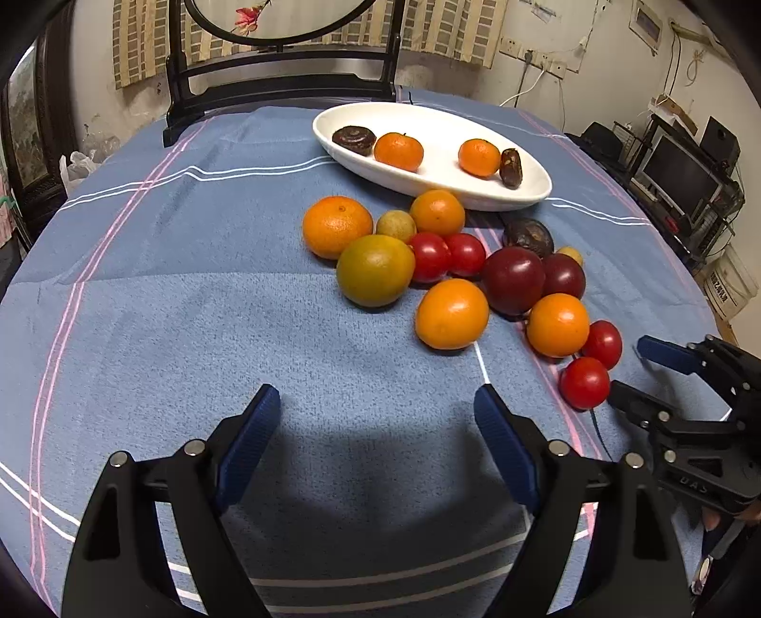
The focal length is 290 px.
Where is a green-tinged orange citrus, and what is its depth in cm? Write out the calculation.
Pixel: (375, 269)
Edges: (337, 261), (410, 281)
Span in pixels = √((410 − 337)² + (281 − 261)²) = 76 px
Physical span ≈ 3.8 cm
Distance = focal length × physical span ÷ span in pixels = 290 × 3.8 ÷ 76 = 14.5 cm
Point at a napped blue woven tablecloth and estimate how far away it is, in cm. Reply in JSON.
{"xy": [190, 309], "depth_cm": 14.4}
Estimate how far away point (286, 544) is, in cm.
8.6
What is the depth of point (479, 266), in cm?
16.9
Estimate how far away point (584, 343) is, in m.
0.137
